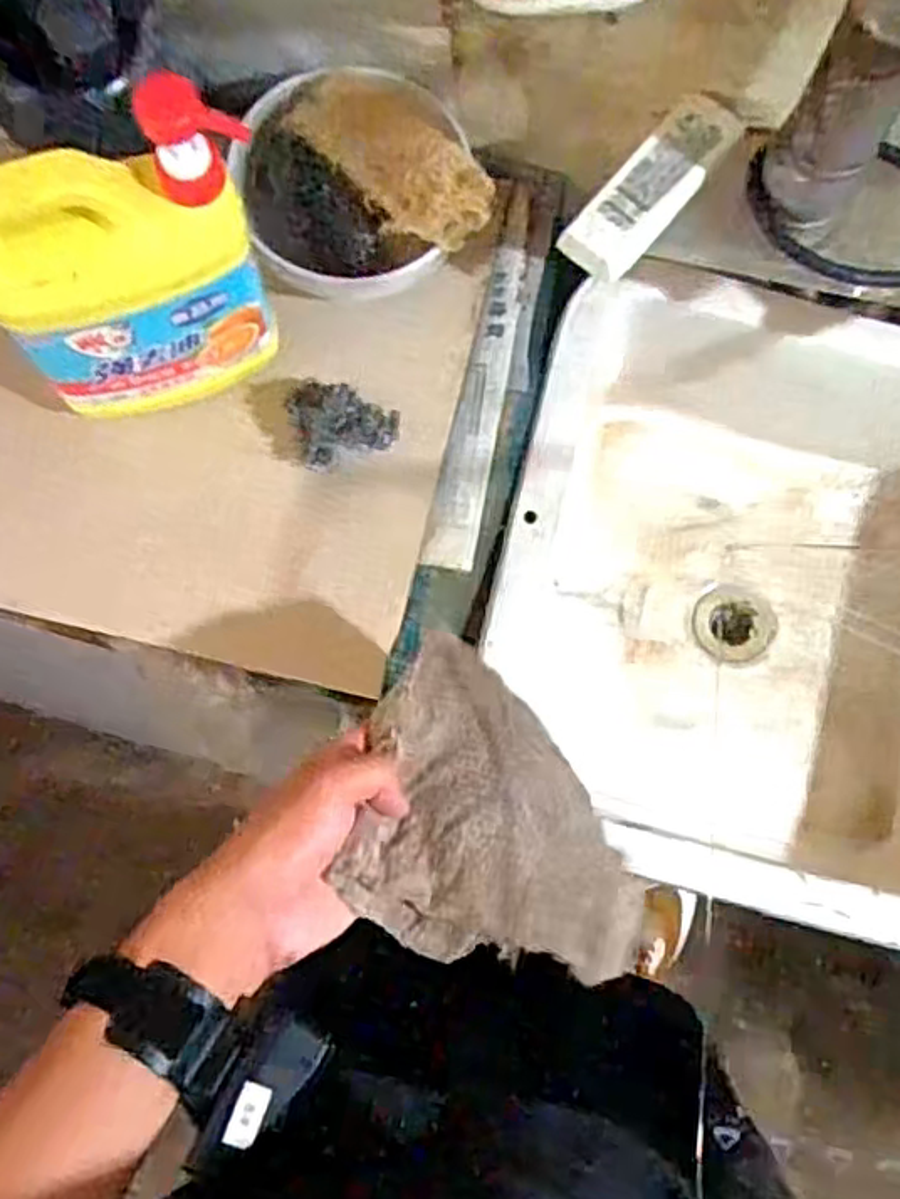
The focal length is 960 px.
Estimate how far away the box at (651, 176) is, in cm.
59.6
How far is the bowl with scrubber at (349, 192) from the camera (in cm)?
62.4
